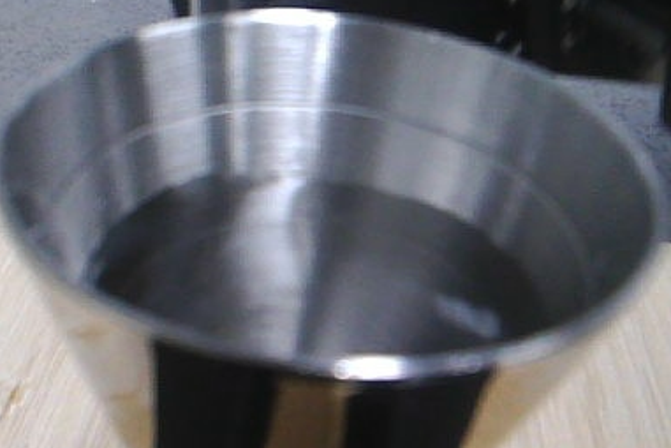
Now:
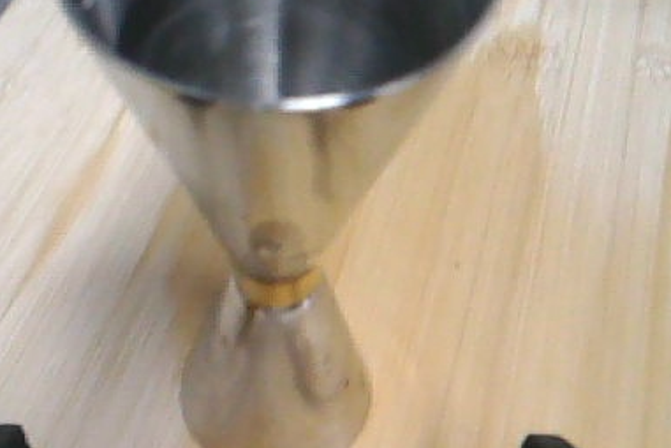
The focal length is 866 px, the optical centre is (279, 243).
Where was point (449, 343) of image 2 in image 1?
out of view
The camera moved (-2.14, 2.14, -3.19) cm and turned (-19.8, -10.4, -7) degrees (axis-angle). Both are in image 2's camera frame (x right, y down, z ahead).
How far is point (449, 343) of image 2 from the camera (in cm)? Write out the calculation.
Same point in image 1: out of view, so can't triangulate
Depth ≈ 19.3 cm
